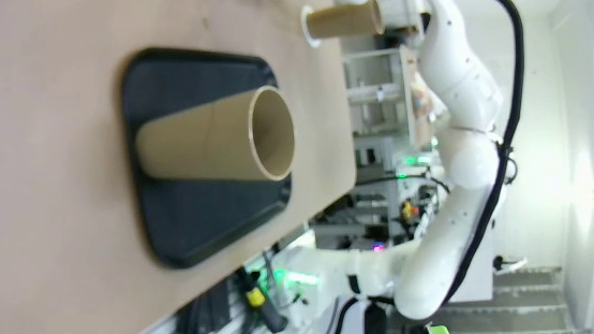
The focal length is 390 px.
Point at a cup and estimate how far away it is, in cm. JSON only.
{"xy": [235, 138], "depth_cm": 32.4}
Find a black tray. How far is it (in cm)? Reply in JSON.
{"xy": [194, 218], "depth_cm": 48.7}
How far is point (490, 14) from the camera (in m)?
3.964
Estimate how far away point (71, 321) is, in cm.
32.2
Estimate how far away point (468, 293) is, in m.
2.175
